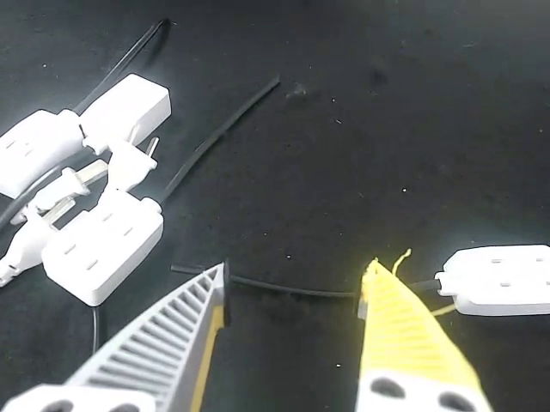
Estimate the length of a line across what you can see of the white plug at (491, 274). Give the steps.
Physical size ~ 3.4 cm
Edge pixels: (491, 246), (493, 315)
Apparent size = sqrt((493 - 491)**2 + (315 - 246)**2) = 69 px
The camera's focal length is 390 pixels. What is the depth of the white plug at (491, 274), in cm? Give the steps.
Distance from the camera = focal length * physical size / apparent size = 390 * 3.4 / 69 = 19.2 cm
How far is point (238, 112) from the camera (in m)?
0.26
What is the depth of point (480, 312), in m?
0.18
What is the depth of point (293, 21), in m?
0.32
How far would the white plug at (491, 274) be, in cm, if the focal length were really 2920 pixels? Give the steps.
Distance from the camera = focal length * physical size / apparent size = 2920 * 3.4 / 69 = 143.9 cm
